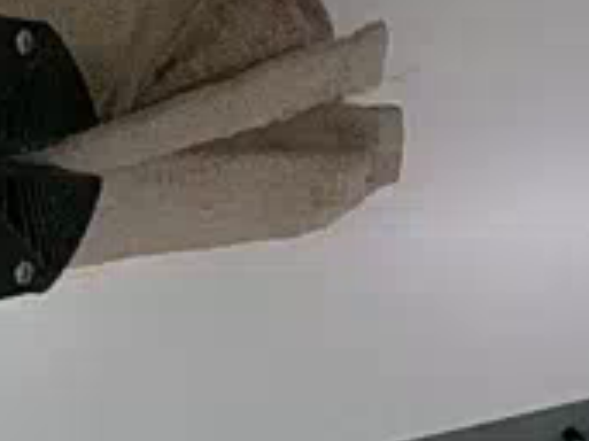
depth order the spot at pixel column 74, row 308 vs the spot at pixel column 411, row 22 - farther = spot at pixel column 74, row 308
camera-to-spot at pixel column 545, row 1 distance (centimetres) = 34.3
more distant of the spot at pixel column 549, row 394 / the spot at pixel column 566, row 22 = spot at pixel column 549, row 394
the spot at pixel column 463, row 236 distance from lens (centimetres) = 41.2
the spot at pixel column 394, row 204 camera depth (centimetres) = 39.1
